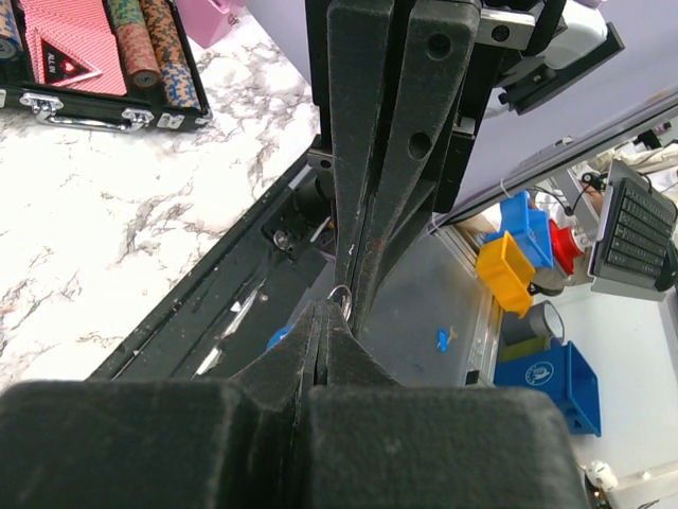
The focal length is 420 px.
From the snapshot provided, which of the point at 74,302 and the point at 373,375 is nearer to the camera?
the point at 373,375

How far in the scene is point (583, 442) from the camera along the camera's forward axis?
7.172 ft

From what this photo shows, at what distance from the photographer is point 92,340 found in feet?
1.327

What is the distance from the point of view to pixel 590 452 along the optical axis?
6.970ft

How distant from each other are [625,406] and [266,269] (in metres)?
2.395

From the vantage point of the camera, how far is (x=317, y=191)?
0.630m

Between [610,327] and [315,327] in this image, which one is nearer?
[315,327]

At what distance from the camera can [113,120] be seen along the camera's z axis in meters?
0.484

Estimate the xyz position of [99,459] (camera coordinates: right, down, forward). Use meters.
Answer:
(-0.018, 0.015, 0.030)

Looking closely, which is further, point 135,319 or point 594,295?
point 594,295

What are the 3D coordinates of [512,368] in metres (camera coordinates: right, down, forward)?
(1.004, 0.641, 2.433)

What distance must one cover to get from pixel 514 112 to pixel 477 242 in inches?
15.63

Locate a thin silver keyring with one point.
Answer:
[339,294]

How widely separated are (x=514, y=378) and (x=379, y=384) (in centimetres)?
255.8

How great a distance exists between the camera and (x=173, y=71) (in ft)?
1.749

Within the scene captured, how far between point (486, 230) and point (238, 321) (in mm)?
719

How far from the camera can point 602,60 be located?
1.359ft

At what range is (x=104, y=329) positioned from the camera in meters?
0.415
